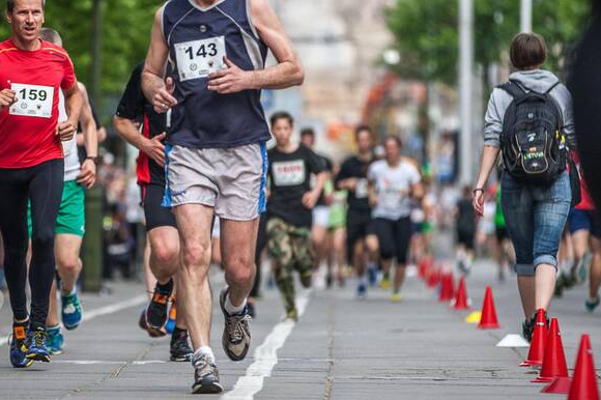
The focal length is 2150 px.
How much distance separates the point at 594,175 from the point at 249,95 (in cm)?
584

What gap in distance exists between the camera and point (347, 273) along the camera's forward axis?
105 feet

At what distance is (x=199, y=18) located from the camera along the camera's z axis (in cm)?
1023

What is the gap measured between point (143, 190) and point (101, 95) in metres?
13.5

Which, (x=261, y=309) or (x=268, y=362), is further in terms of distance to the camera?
(x=261, y=309)

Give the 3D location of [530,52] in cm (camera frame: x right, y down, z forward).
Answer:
(137, -88, 1290)

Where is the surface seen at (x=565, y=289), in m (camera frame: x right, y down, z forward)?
(3.27, 1.10, 26.74)

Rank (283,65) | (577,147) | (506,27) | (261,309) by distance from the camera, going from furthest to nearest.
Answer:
(506,27)
(261,309)
(283,65)
(577,147)

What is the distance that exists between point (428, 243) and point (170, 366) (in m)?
38.0

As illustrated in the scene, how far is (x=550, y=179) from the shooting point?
12279 mm

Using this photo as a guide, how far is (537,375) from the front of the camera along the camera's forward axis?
36.4ft

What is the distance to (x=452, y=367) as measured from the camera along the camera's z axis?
1173 cm

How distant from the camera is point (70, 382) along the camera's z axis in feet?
34.1

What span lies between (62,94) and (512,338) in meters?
3.54

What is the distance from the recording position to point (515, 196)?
12.4 m

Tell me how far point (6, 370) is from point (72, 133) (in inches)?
55.0

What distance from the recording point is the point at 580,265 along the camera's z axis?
872 inches

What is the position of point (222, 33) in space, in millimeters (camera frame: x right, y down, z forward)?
(-371, -789, 10178)

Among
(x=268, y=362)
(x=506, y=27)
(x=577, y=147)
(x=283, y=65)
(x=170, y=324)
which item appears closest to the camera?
(x=577, y=147)

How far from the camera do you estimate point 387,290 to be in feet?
91.5

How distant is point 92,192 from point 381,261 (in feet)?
13.0

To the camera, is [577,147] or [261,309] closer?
[577,147]
